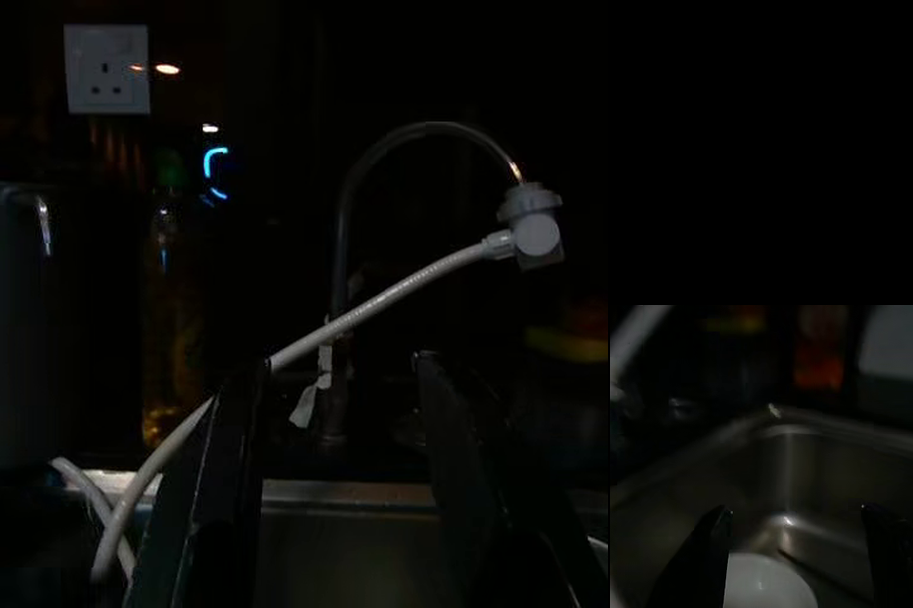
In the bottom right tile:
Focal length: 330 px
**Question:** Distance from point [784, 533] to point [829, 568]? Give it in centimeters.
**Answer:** 9.3cm.

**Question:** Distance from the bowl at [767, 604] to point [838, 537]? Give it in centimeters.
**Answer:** 16.7cm.

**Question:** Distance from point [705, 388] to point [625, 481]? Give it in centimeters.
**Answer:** 21.7cm.

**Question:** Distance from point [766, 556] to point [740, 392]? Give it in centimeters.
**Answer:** 25.2cm.

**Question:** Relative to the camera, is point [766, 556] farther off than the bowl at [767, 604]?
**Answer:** Yep.

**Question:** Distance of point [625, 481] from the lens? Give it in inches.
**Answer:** 13.3in.

